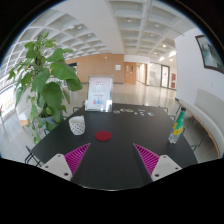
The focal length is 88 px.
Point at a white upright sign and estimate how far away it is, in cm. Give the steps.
Pixel: (99, 94)
Opposite edges: (98, 110), (99, 76)
Apparent span = √((99 - 98)² + (110 - 76)²) = 34 px
Real span ≈ 31.8 cm
Distance from the camera = focal length · real span / apparent span = 88 · 31.8 / 34 = 82.3 cm
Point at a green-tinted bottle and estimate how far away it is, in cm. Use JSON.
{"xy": [177, 126], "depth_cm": 34.4}
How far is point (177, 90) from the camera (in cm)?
288.6
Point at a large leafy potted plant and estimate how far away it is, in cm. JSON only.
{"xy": [45, 80], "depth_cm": 38.8}
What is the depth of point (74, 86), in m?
0.855
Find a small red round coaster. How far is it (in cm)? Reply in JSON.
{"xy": [103, 135], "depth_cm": 47.0}
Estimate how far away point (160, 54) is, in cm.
514.9
